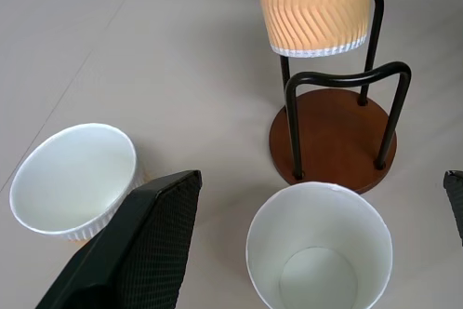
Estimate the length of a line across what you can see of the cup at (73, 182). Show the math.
True span ~ 7.3 cm
Opposite edges: (32, 229), (120, 130)
Span in the image = sqrt((120 - 32)**2 + (229 - 130)**2) = 132 px
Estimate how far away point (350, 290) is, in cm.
24.4
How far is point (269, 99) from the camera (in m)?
0.34
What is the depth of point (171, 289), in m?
0.08
